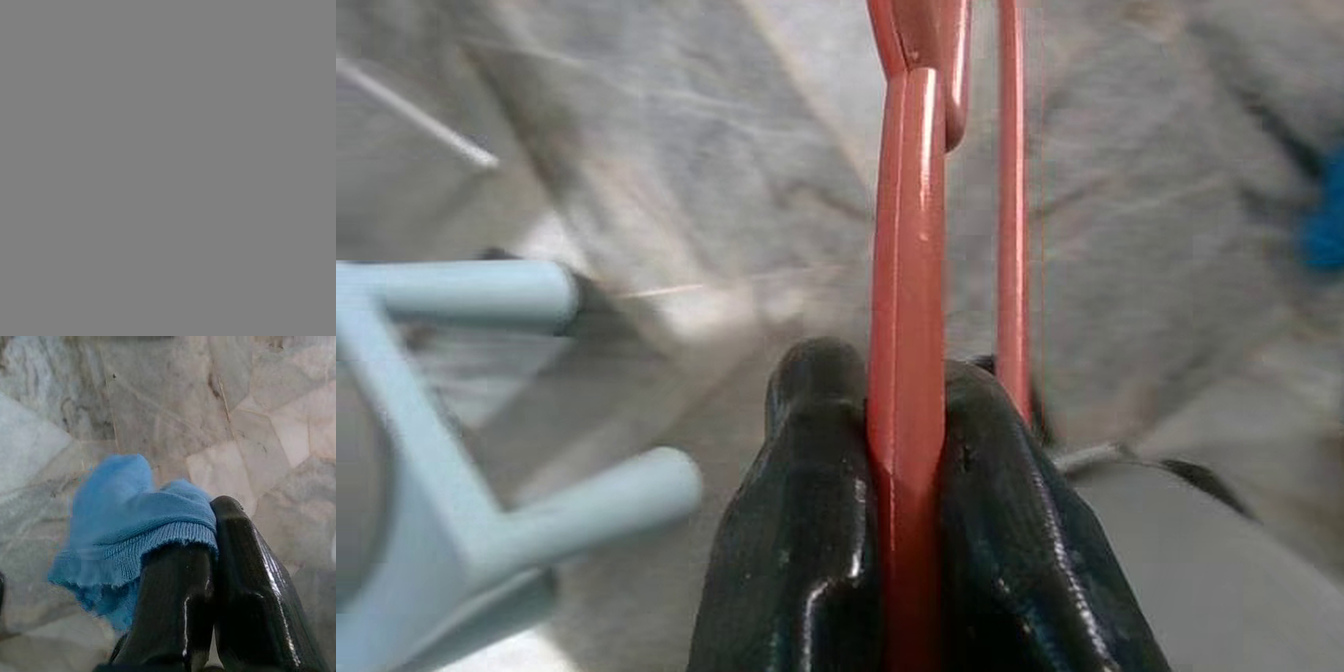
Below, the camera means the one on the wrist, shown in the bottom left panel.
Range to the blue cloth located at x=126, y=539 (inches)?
3.2

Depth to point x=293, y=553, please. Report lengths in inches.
27.9

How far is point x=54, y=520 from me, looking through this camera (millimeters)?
664

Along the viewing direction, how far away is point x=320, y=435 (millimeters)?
796

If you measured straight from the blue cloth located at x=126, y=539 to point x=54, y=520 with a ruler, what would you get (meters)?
0.634

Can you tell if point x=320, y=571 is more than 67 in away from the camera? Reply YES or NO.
NO

